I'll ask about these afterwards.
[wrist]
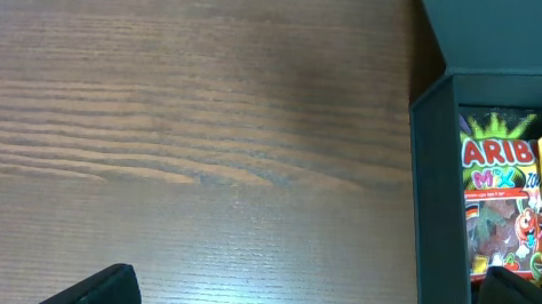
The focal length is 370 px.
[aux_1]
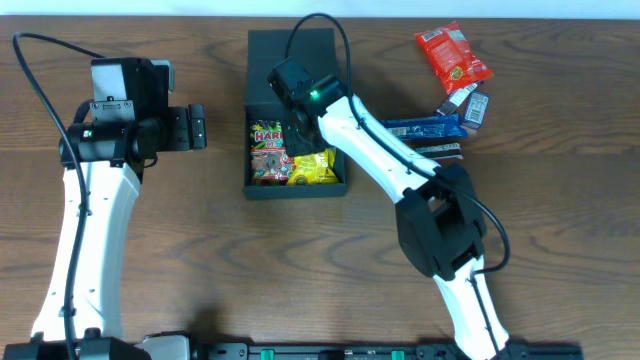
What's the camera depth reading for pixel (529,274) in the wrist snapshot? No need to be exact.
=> 26 cm
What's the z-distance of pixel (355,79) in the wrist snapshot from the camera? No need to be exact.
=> 31 cm
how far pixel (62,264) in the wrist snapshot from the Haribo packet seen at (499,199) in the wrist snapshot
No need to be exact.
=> 34 cm
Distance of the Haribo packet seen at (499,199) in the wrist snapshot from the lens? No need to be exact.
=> 27 cm
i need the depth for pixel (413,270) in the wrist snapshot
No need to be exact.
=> 29 cm
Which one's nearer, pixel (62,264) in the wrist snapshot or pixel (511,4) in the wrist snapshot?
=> pixel (511,4) in the wrist snapshot
